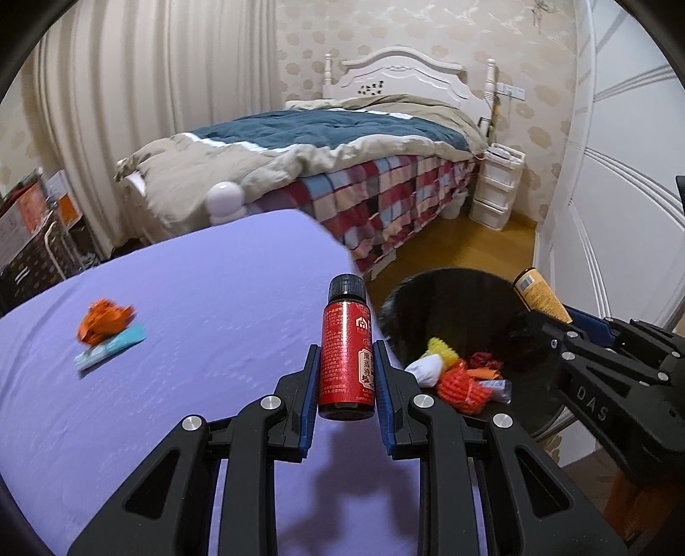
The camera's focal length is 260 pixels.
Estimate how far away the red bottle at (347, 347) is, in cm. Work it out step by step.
Physical span ≈ 2.2 cm
Opposite edges: (321, 347), (372, 347)
Span in the image = 372 - 321 = 51 px
Distance from the camera = focal length × physical span / span in the image = 260 × 2.2 / 51 = 11.2 cm
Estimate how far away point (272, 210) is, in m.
0.45
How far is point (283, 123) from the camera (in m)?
0.91
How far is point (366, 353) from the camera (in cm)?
10.8
